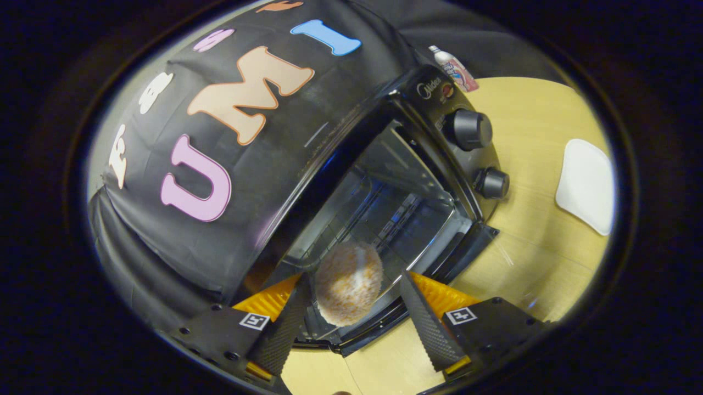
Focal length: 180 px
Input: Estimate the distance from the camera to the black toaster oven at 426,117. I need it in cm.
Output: ~9.6 centimetres.
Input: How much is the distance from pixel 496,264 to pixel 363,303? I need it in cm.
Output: ~14.9 centimetres.
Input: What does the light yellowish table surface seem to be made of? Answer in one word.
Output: Wood
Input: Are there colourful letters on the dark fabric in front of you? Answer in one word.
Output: Yes
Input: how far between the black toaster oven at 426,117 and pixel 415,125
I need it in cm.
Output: ~1.0 centimetres.
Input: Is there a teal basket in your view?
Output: No, there isn't one.
